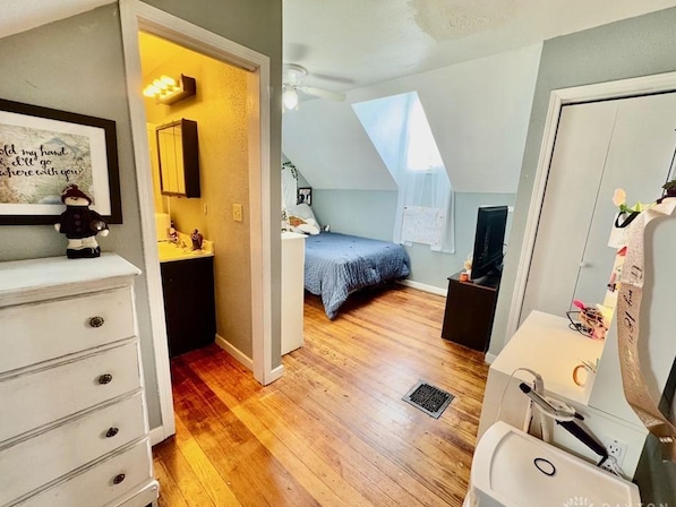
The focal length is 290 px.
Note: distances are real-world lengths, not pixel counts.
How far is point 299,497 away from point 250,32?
2.35 m

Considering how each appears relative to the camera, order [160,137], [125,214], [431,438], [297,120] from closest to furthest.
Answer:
1. [125,214]
2. [431,438]
3. [160,137]
4. [297,120]

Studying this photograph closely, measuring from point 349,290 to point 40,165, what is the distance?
264cm

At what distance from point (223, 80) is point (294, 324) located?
1928 mm

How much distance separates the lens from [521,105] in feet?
8.70

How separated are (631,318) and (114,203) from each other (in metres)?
1.83

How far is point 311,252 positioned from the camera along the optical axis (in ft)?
11.6

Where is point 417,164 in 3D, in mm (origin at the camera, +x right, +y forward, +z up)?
(1084, 4034, 1219)

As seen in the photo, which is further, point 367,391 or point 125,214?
point 367,391

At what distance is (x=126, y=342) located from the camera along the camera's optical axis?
1.02 m

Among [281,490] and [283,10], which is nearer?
[281,490]

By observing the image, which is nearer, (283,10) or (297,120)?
(283,10)

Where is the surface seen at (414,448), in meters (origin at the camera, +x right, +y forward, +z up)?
(0.43, 1.62, -1.09)

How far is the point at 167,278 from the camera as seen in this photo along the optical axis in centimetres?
215

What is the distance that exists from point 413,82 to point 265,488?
337 centimetres

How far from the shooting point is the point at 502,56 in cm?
232

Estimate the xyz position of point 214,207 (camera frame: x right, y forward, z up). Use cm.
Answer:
(-100, 232, 37)

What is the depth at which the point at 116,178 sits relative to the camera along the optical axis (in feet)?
3.98

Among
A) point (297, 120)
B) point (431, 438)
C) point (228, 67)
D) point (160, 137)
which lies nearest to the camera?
point (431, 438)

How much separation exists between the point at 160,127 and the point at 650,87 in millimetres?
3468

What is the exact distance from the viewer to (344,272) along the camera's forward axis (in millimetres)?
3213

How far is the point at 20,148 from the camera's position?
3.26 feet

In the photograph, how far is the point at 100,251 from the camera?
3.87 feet
